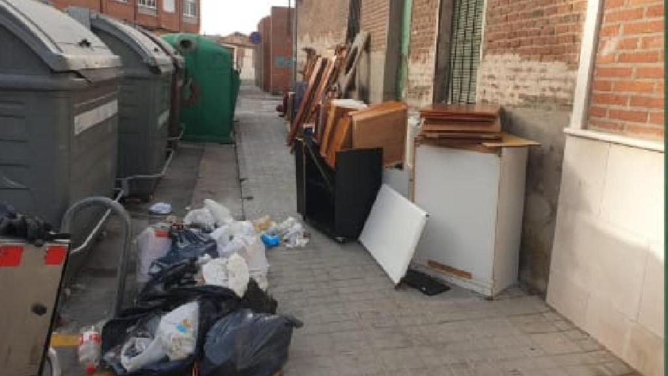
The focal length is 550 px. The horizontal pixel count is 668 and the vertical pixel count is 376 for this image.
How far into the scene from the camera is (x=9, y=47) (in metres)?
3.25

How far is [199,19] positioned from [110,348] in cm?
3860

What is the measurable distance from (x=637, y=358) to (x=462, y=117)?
198cm

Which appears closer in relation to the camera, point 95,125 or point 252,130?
point 95,125

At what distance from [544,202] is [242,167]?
18.9 ft

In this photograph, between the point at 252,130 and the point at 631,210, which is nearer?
the point at 631,210

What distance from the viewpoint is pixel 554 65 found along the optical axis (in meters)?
4.06

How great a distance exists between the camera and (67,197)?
11.8 ft

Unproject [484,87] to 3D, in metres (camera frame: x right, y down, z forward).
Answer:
(1.40, -0.93, 5.14)

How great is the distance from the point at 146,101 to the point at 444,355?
4.41 meters

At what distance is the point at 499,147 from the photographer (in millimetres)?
4020

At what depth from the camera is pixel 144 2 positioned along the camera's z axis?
108ft

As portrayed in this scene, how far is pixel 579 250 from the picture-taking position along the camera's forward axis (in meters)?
3.71

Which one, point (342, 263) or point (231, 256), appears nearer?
point (231, 256)

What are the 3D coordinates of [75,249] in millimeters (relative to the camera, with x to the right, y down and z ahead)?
(-1812, 432, 3873)

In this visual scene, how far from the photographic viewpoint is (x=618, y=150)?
131 inches

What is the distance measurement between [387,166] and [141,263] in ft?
8.33

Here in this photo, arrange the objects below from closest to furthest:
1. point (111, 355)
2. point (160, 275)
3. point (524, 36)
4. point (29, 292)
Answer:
point (29, 292)
point (111, 355)
point (160, 275)
point (524, 36)

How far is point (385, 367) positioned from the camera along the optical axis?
325 centimetres

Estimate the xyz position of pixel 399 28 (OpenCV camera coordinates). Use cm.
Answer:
(96, -233, 806)

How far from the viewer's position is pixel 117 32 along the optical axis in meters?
5.98

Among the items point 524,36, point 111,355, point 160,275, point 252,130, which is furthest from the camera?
point 252,130

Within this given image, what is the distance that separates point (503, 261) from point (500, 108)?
134 centimetres
